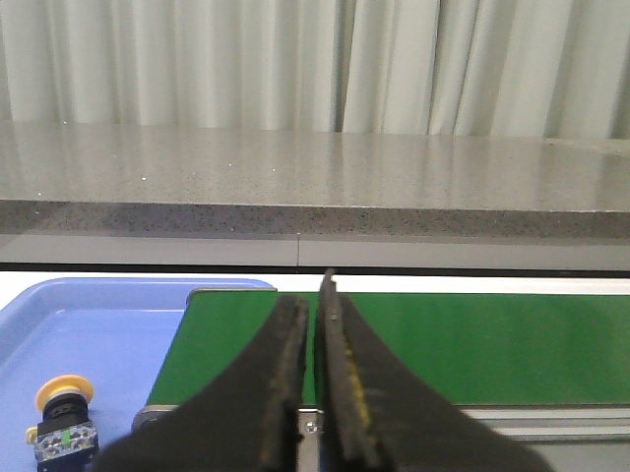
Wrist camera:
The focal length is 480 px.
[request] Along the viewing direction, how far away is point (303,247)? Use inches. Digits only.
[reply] 24.5
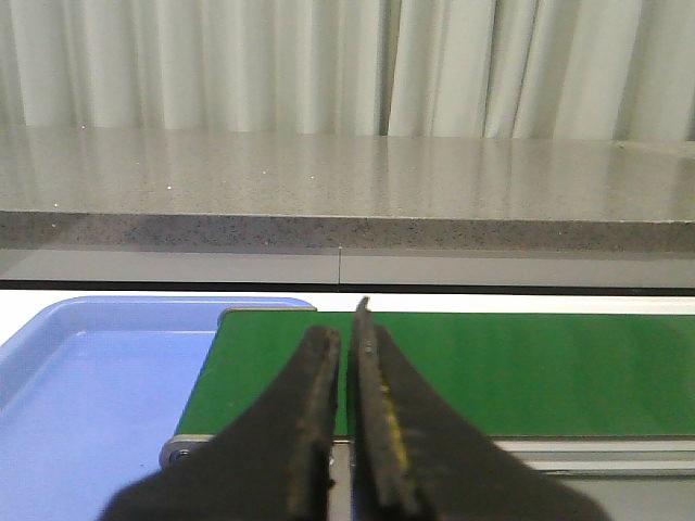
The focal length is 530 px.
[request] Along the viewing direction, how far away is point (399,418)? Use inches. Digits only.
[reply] 2.9
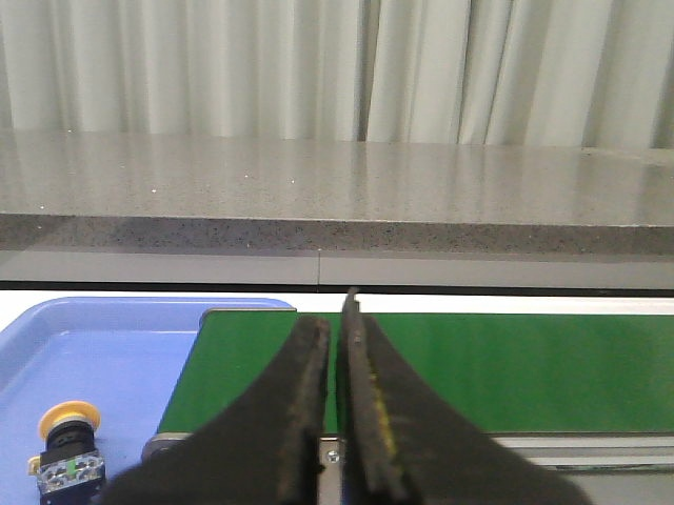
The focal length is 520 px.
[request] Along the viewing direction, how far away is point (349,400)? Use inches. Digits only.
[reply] 3.4
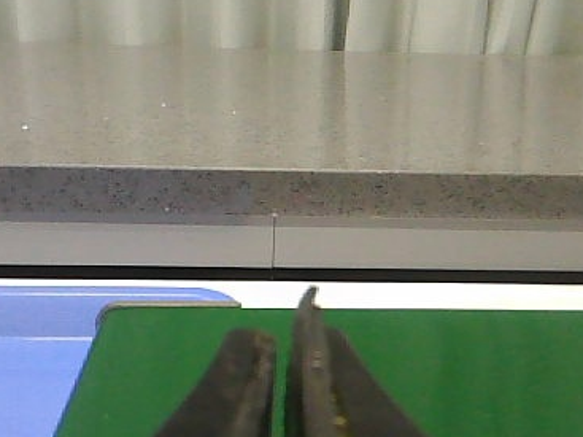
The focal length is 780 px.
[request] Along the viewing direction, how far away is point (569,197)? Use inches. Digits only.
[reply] 24.1
